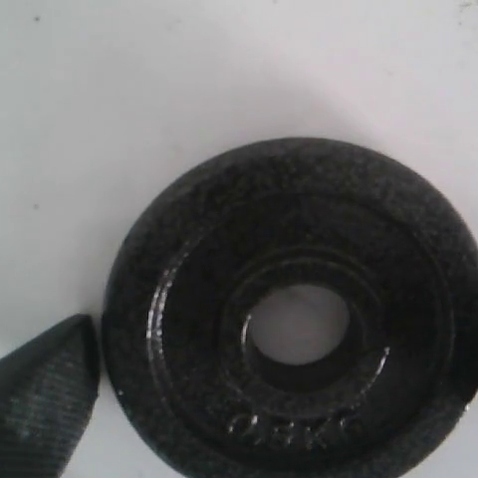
Q: In gripper terms, how much left/right and up/down until the tool tip points at the black disc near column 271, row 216?
A. 0.004 m left, 0.036 m up
B. 0.004 m left, 0.036 m down
A: A.
